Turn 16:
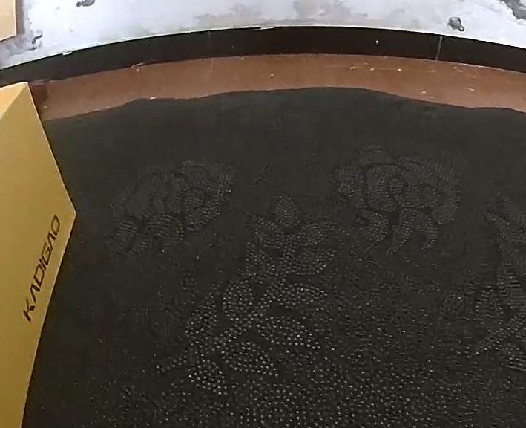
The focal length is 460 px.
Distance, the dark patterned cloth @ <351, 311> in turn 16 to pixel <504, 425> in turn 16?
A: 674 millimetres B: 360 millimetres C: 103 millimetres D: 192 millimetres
C
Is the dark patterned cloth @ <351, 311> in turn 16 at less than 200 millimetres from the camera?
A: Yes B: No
B
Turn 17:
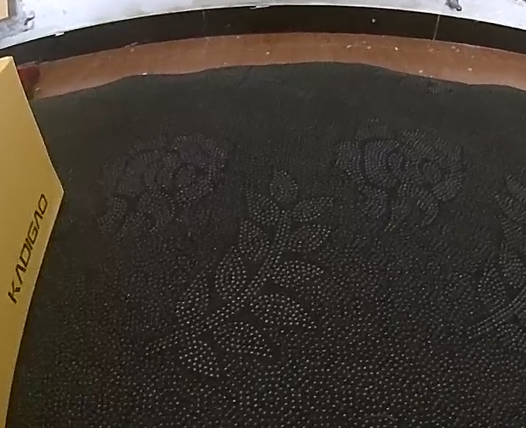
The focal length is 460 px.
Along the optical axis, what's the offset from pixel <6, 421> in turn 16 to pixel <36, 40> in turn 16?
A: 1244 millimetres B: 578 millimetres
A
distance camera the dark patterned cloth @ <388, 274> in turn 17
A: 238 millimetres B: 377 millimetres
A
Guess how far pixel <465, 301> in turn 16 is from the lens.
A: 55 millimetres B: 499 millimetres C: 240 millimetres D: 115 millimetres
C
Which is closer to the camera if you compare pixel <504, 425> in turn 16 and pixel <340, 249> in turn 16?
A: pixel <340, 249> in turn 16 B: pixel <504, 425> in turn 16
B
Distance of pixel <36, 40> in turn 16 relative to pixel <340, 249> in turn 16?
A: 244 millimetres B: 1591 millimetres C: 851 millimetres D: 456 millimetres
B
